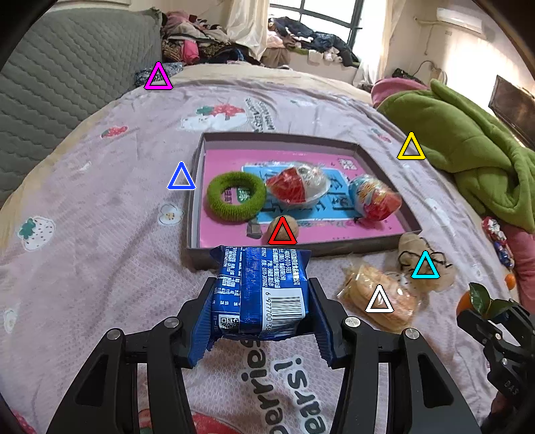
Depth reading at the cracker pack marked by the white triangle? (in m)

0.160m

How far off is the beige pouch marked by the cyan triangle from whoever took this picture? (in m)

0.153m

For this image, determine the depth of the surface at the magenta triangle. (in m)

0.796m

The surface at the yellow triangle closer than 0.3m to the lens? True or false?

false

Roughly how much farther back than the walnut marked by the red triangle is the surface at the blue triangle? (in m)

0.071m

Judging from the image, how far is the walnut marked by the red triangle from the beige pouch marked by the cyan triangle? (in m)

0.150m

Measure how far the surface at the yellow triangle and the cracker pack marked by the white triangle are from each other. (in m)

0.568m

